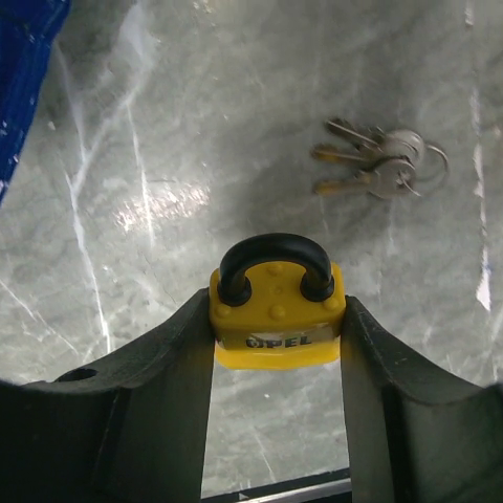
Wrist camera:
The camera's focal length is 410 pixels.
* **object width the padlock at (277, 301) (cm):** 4.3
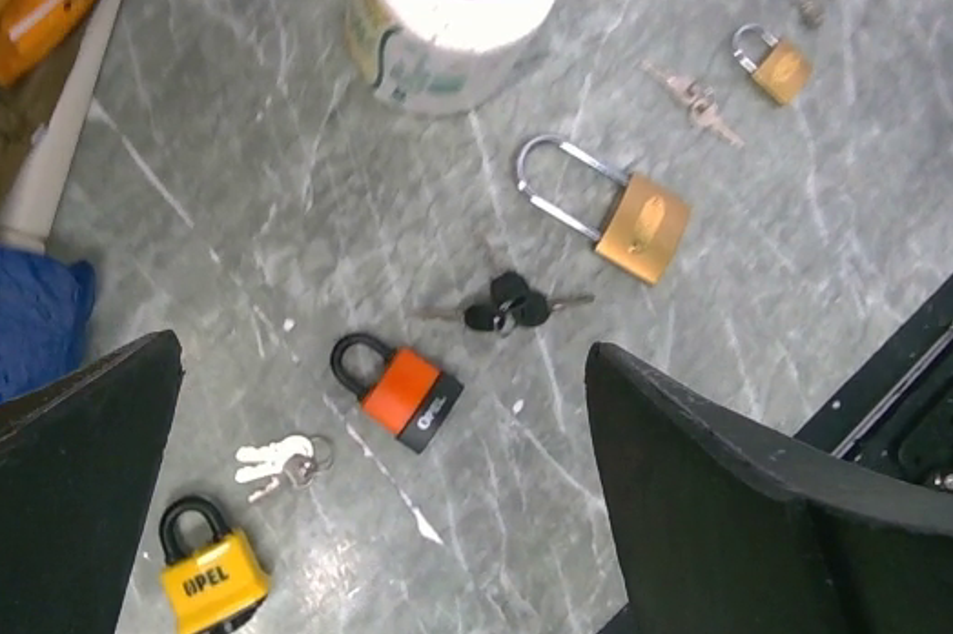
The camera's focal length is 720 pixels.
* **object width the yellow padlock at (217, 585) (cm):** 4.5
